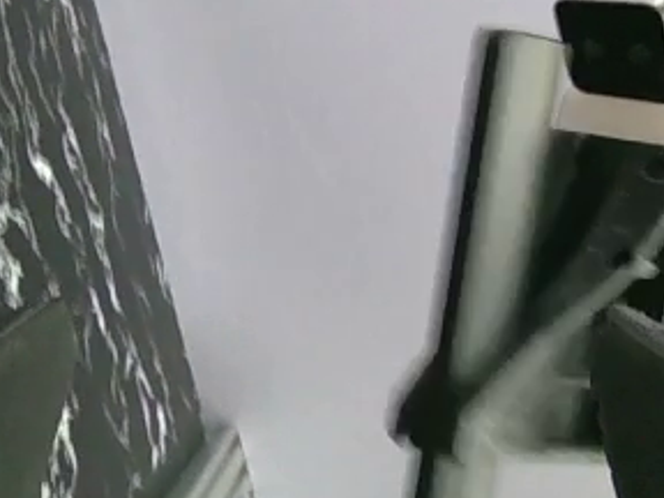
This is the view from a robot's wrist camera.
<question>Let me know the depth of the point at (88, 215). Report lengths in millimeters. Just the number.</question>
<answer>646</answer>
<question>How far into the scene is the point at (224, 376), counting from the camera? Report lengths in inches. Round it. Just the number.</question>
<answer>34</answer>
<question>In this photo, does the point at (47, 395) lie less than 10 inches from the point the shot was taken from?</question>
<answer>yep</answer>
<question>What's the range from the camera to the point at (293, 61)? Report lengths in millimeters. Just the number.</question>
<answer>807</answer>
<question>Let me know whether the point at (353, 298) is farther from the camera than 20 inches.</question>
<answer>yep</answer>
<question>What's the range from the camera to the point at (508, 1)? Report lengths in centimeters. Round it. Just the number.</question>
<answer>78</answer>
